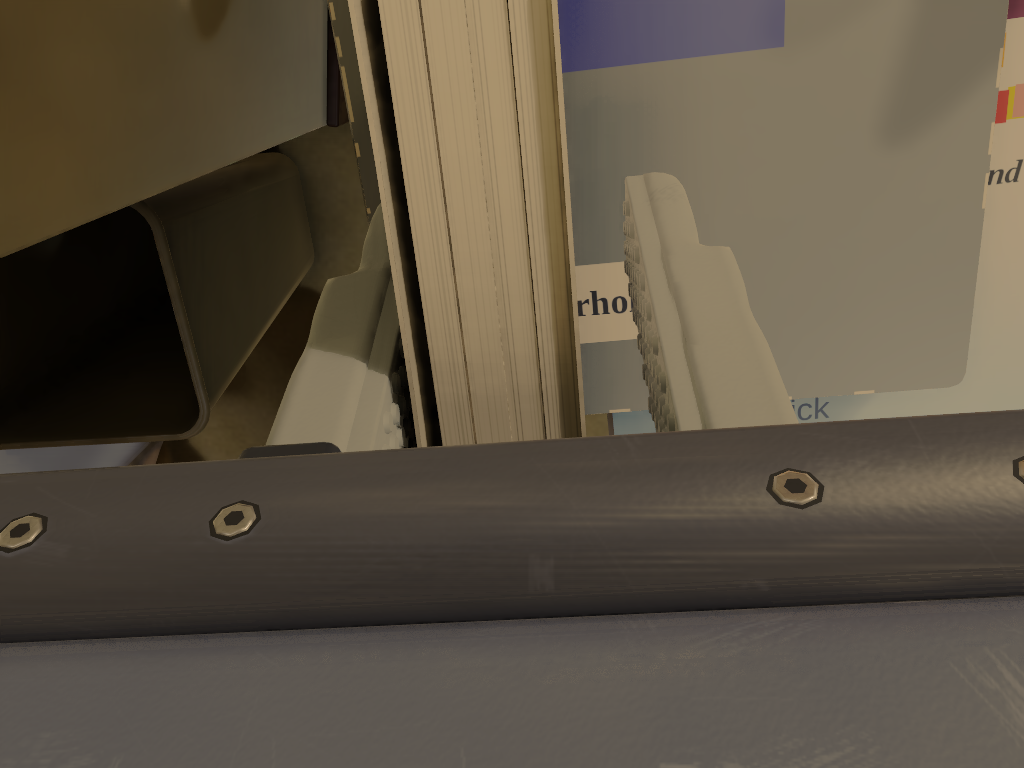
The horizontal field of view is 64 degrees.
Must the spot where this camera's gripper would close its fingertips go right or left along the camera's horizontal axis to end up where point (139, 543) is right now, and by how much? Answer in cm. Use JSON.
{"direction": "left", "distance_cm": 3.7}

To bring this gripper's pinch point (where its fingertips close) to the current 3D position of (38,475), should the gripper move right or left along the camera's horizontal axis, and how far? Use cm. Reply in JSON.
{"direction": "left", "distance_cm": 5.2}

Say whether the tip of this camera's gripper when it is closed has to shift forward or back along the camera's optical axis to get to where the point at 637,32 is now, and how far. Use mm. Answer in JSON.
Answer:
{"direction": "forward", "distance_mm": 76}

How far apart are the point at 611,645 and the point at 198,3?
0.458 metres

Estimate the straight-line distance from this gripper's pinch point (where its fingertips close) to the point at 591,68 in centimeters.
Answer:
10.5

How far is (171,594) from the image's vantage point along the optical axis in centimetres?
6.9

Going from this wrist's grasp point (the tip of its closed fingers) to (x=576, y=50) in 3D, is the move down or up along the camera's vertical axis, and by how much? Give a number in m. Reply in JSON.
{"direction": "up", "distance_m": 0.068}

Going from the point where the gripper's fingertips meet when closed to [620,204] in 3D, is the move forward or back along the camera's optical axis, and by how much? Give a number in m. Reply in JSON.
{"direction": "forward", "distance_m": 0.096}

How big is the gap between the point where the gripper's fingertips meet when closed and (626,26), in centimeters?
11.0

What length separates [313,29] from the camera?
0.625 metres

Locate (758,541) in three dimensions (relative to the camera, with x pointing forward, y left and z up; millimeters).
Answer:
(67, -20, -13)

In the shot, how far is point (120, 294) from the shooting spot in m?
0.726

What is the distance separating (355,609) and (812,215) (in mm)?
229

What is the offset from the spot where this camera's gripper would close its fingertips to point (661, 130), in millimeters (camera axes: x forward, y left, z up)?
(87, -42, 47)

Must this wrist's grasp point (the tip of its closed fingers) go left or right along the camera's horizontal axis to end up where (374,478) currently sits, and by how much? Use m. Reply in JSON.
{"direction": "left", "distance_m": 0.017}

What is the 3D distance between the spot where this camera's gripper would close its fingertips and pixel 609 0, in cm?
11.1

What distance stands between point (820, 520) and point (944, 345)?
0.234 m

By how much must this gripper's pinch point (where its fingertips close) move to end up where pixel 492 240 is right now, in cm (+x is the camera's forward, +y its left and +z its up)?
(-5.7, 0.6, -1.2)

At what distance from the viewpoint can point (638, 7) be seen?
23.5cm

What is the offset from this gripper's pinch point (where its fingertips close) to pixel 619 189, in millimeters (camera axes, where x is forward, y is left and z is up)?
(95, -30, 31)
